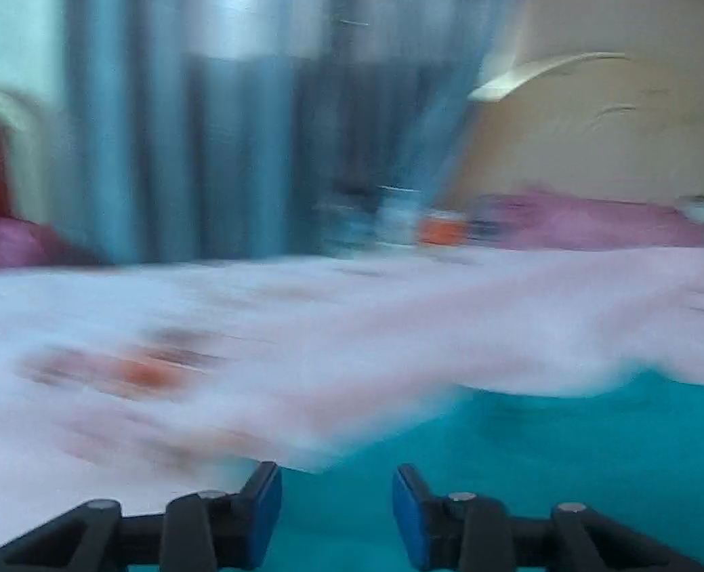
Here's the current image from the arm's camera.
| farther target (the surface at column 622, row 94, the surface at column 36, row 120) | the surface at column 622, row 94 |
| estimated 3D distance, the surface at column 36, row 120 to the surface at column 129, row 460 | 1.44 meters |
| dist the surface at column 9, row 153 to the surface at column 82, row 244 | 0.39 meters |
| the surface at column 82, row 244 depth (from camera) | 1.40 meters |
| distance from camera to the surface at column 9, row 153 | 1.25 meters |
